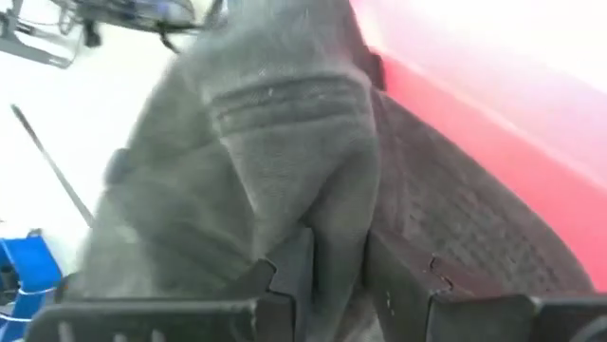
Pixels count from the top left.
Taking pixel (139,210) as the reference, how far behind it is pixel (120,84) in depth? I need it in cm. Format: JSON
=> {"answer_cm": 154.8}
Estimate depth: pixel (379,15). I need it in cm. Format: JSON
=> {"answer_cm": 16.9}
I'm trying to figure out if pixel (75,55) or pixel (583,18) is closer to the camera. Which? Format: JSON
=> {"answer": "pixel (583,18)"}
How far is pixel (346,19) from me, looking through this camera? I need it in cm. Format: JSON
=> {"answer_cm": 11.9}
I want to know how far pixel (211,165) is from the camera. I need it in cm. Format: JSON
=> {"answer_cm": 12.4}
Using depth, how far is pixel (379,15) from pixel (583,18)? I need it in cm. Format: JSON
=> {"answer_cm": 8.9}
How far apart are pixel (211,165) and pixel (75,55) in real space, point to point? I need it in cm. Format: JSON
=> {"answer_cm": 239.3}
